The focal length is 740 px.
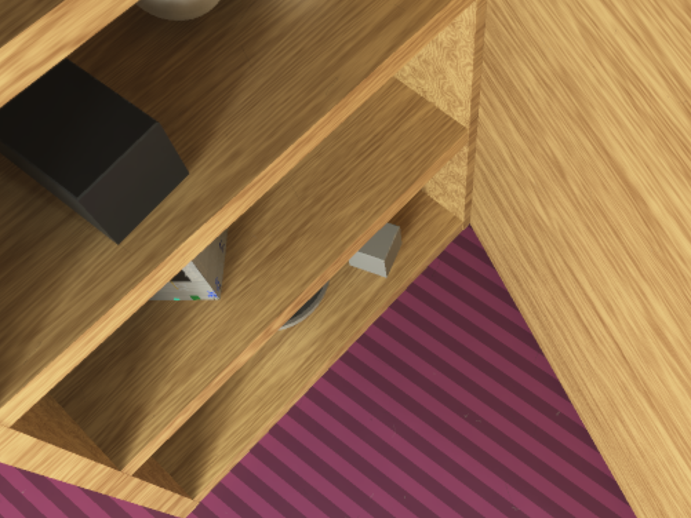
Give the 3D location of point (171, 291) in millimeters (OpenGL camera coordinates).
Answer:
(-107, -20, -469)

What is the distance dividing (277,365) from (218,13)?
29.7 cm

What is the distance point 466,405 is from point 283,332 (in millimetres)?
161

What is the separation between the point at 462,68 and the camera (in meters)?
0.463

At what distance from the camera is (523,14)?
37.2 centimetres

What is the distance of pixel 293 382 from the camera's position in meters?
0.594

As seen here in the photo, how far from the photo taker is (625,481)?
20.55 inches

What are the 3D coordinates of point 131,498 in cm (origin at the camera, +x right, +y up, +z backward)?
(-13.4, -15.2, -47.6)

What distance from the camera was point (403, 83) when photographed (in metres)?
0.536

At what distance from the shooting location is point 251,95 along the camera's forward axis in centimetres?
37.3

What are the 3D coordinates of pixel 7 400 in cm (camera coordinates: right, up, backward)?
(-14.1, -5.9, -32.0)

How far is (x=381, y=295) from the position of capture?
617 millimetres

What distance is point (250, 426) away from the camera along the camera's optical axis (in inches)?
22.97

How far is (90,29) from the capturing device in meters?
0.234
